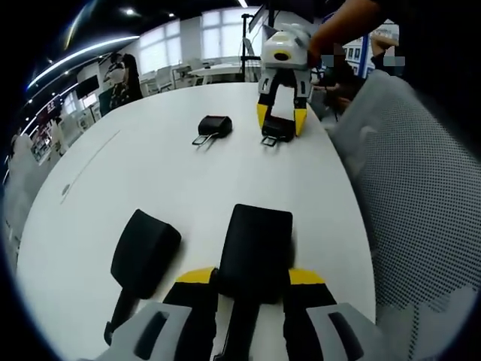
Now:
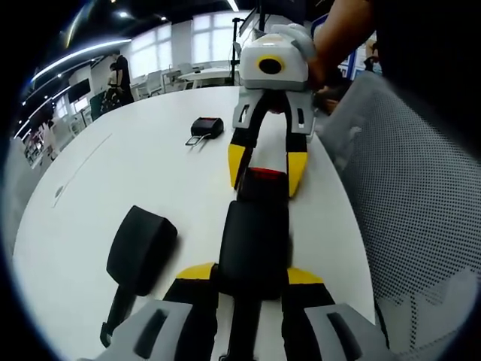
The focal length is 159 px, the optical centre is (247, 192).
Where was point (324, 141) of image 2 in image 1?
[334, 139]
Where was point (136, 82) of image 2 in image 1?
[145, 77]
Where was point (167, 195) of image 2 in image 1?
[172, 197]
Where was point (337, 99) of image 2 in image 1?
[348, 98]
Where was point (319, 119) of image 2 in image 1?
[331, 117]
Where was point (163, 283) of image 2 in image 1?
[165, 287]
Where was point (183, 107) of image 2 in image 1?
[191, 104]
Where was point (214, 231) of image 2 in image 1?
[218, 236]
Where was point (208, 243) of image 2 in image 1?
[211, 248]
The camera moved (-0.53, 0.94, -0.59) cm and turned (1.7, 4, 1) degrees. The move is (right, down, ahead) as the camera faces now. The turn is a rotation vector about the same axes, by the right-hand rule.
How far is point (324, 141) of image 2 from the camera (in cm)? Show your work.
Match in image 1: (334, 139)
Lens distortion: too large to triangulate
Estimated depth ≈ 27.7 cm
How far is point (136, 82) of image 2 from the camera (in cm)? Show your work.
Match in image 1: (145, 77)
Lens distortion: too large to triangulate
Estimated depth ≈ 207.2 cm
